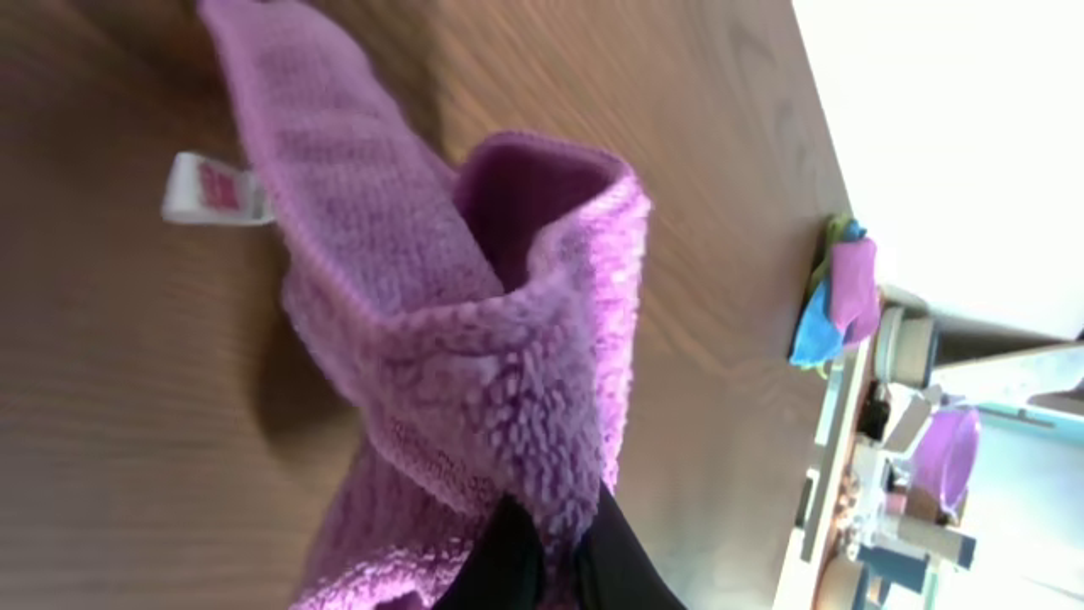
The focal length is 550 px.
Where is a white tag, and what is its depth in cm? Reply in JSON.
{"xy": [212, 188], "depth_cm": 15.6}
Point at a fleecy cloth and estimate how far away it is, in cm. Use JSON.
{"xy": [459, 341], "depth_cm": 7.8}
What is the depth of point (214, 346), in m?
0.164
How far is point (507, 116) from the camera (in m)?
0.242
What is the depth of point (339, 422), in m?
0.203
